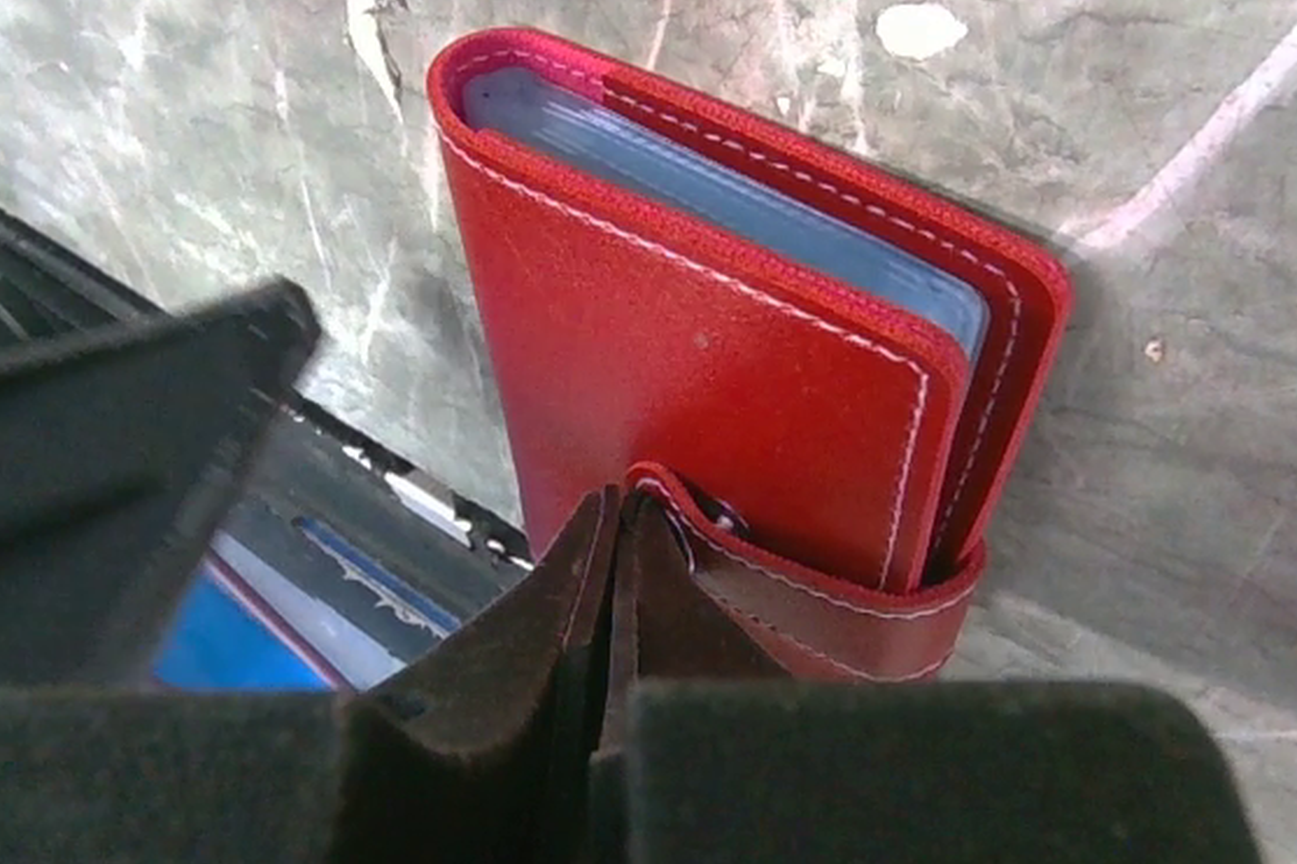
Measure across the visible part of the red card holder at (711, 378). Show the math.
True size ≈ 6.7 cm
Edge pixels: (472, 266), (1000, 487)
Size in pixels = sqrt((1000 - 472)^2 + (487 - 266)^2) = 572 px
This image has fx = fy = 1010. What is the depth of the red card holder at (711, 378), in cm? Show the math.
Distance from the camera = focal length * true size / size in pixels = 1010 * 6.7 / 572 = 11.8 cm
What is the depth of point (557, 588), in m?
0.10
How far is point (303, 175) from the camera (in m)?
0.16
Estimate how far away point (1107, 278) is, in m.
0.09
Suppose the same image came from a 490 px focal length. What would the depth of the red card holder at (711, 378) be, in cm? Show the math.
Distance from the camera = focal length * true size / size in pixels = 490 * 6.7 / 572 = 5.7 cm
